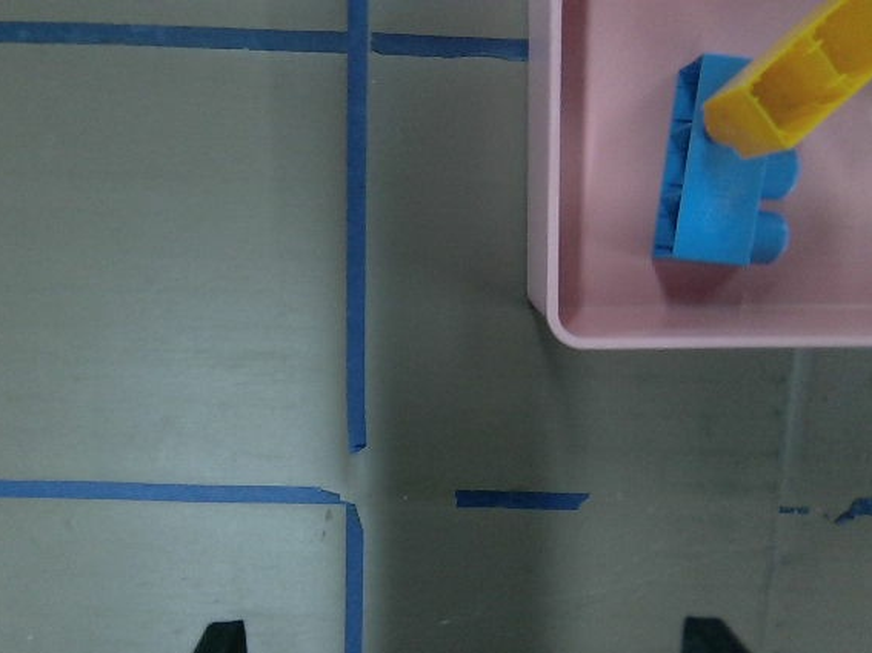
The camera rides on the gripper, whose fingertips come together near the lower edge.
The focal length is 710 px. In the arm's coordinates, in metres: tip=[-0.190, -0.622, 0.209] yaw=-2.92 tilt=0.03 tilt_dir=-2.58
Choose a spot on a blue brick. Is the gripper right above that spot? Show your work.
Blue brick: pixel (708, 208)
Going straight down, the gripper lands at: (425, 433)
Gap right in the picture ≈ 0.135 m
Gap up in the picture ≈ 0.114 m
Picture right, in the arm's axes = (cos(yaw), sin(yaw)) = (cos(-2.92), sin(-2.92)) = (-0.976, -0.220)
Picture up, in the arm's axes = (-sin(yaw), cos(yaw)) = (0.220, -0.976)
Move = gap right × picture right + gap up × picture up = 0.135 × (-0.976, -0.220) + 0.114 × (0.220, -0.976) = (-0.107, -0.141) m
Goal = tip + move = (-0.190, -0.622) + (-0.107, -0.141) = (-0.297, -0.763) m
Distance to move = √((-0.107)² + (-0.141)²) = 0.177 m
Lined up (within 0.02 m)? 0.177 ≥ 0.02, so no
